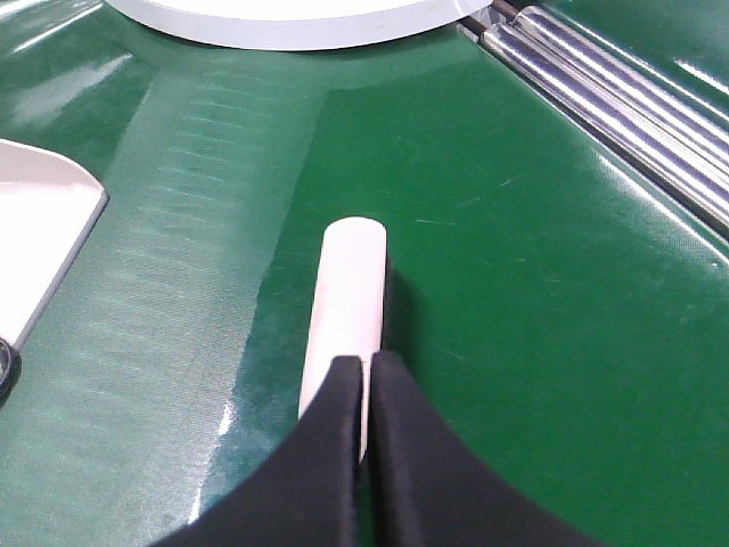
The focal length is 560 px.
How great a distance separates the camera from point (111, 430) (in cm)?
32.7

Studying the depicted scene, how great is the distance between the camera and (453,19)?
532 millimetres

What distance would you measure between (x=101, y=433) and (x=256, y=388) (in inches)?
3.55

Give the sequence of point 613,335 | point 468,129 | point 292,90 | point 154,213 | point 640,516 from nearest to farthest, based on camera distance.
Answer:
point 640,516, point 613,335, point 154,213, point 468,129, point 292,90

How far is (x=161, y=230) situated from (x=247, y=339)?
0.116 m

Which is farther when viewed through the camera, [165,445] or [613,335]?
[613,335]

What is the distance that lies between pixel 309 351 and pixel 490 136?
25.1 centimetres

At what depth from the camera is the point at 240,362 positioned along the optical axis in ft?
1.138

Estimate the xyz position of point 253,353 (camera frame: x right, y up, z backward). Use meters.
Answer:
(-0.068, -0.062, -0.350)

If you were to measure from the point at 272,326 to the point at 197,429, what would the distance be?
0.245ft

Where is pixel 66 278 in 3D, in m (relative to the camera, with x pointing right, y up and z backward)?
(-0.204, -0.017, -0.391)

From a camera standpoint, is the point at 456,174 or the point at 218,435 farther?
the point at 456,174

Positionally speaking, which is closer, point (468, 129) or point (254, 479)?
point (254, 479)

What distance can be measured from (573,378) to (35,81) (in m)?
0.518

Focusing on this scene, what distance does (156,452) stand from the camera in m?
0.318

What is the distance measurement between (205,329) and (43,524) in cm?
13.2

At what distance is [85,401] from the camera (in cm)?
33.8

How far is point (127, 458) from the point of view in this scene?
31.7 cm

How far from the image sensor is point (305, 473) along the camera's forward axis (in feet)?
0.251

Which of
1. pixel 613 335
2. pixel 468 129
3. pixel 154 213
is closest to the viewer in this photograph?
pixel 613 335

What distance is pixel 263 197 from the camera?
1.393 feet

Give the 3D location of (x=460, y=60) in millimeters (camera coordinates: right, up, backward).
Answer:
(87, 174, -509)

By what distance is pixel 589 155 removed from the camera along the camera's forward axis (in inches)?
17.03
